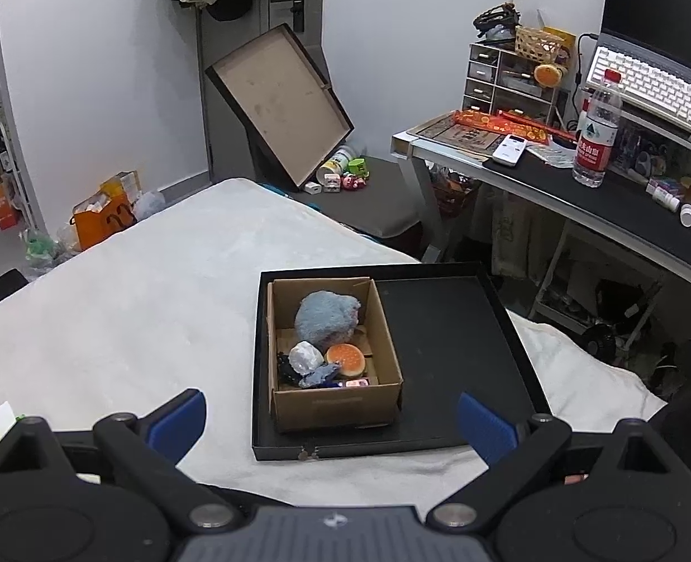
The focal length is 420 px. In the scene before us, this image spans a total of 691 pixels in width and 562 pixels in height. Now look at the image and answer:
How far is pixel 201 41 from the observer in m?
1.613

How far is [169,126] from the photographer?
1.704 m

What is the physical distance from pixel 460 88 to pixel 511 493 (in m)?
1.176

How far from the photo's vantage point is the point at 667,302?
840 mm

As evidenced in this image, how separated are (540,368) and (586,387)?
0.289 feet

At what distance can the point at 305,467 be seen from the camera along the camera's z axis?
46.5cm

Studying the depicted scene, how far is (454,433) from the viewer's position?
20.32 inches

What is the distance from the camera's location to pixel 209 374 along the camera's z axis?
0.572 metres

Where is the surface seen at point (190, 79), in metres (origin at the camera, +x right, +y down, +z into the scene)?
(-0.714, -0.951, 1.689)

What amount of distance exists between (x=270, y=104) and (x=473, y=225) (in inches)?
27.17

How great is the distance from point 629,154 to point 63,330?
3.905 ft

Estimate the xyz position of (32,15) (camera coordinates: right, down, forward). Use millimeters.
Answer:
(-1139, -1002, 964)

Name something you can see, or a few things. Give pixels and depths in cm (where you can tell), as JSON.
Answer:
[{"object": "water bottle", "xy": [597, 137]}, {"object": "blue-grey plush ball", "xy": [328, 317], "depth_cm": 56.3}, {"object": "open box lid", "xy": [283, 106], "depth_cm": 106.7}, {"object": "small cardboard box", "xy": [336, 408], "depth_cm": 47.0}, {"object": "black tray", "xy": [451, 346], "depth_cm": 63.5}, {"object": "orange burger toy", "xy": [346, 359], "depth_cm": 56.4}]

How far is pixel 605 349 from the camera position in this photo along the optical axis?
0.844 m

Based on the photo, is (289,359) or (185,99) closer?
(289,359)

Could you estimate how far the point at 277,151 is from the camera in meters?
1.033

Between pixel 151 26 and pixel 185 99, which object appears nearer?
pixel 151 26

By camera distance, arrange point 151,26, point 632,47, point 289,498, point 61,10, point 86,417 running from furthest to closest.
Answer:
point 151,26, point 61,10, point 632,47, point 86,417, point 289,498
